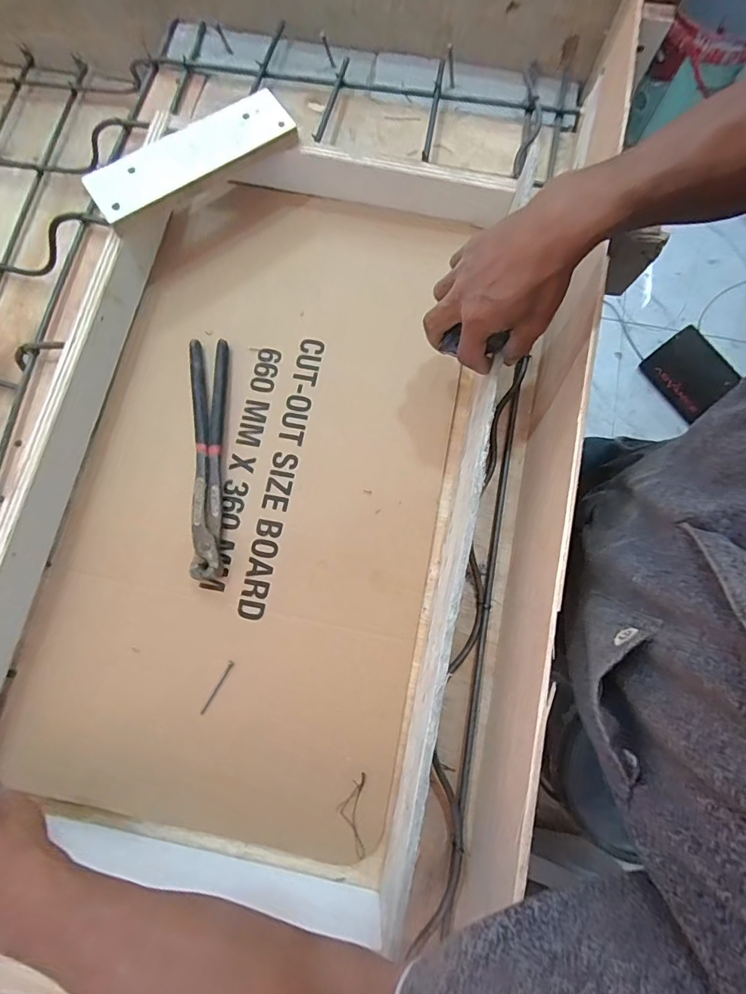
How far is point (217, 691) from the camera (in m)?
0.42
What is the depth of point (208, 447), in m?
0.45
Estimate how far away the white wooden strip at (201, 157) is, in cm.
46.0
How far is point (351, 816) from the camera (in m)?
0.39
